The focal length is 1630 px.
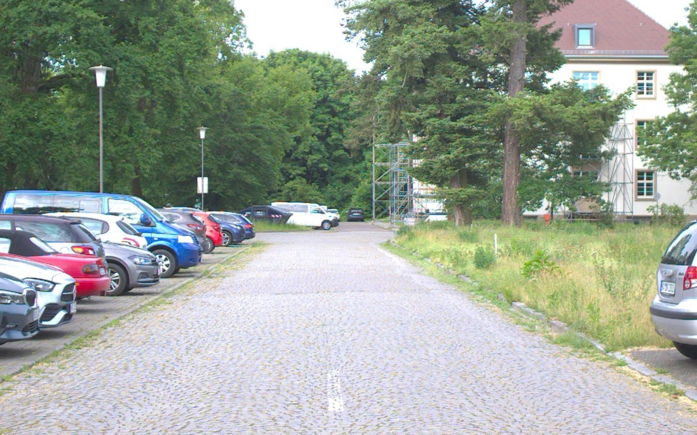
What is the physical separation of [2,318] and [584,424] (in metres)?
7.18

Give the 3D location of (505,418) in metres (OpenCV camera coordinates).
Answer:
(1.16, 1.49, 12.15)

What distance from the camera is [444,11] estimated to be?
7842 cm

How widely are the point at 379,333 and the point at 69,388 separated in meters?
6.13

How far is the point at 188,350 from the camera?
18140mm

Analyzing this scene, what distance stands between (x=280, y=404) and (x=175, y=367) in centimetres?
327

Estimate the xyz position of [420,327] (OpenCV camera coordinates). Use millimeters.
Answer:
(936, 1422, 21163)

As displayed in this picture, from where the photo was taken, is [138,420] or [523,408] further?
[523,408]

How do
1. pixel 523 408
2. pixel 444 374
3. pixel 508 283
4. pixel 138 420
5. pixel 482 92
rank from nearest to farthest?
1. pixel 138 420
2. pixel 523 408
3. pixel 444 374
4. pixel 508 283
5. pixel 482 92

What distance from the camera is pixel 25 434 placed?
37.6 ft

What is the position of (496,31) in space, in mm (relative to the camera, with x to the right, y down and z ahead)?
(6914, -8679, 76575)

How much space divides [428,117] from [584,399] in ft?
214

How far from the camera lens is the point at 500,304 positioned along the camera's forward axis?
27.8 meters

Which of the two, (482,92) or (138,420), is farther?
(482,92)

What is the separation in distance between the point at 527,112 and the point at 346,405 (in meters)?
61.6

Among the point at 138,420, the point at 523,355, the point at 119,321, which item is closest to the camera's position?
the point at 138,420

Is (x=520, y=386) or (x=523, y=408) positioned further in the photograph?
(x=520, y=386)

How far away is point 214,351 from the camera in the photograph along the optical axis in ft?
59.1

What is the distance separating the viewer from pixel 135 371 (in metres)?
15.6

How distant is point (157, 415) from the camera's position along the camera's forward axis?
12.5 m

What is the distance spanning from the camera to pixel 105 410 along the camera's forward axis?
42.0ft

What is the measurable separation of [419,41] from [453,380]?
62692mm

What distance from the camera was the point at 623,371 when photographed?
16529 millimetres
